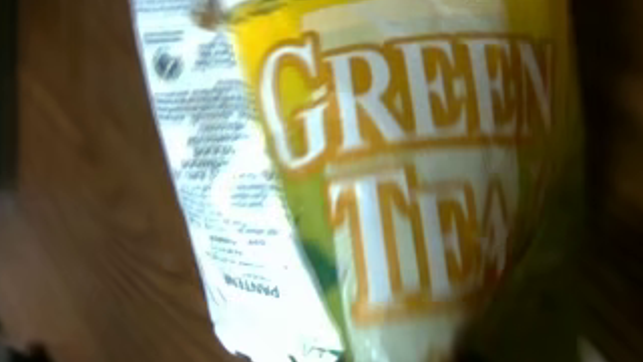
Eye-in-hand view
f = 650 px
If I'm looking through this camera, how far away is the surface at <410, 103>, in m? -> Around 0.082 m
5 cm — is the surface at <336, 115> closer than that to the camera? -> No
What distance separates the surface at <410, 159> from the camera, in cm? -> Around 8.1 cm
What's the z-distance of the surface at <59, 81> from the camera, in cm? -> Around 35.0 cm
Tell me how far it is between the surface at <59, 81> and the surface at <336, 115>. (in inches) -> Around 11.9 in
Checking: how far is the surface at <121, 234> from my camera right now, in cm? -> Around 32.8 cm
